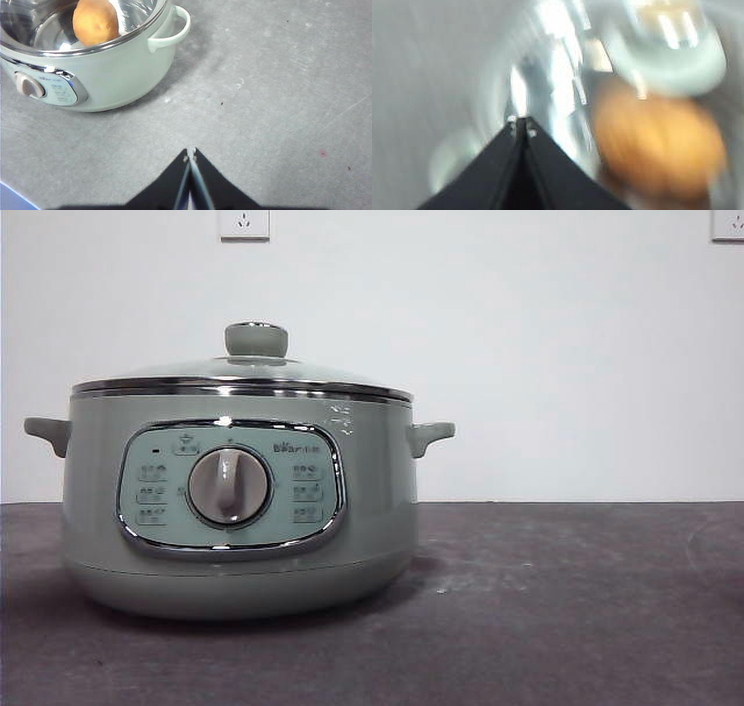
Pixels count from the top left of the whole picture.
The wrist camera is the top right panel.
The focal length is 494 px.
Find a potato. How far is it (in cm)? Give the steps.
Position in the image: (657, 143)
Edge pixels: (593, 132), (726, 163)
Apparent size = √((726 − 593)² + (163 − 132)²) = 137 px
True size ≈ 9.9 cm
Distance = focal length × true size ÷ apparent size = 494 × 9.9 ÷ 137 = 35.7 cm
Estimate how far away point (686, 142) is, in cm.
36.0
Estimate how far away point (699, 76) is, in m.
0.280
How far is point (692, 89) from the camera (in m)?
0.279
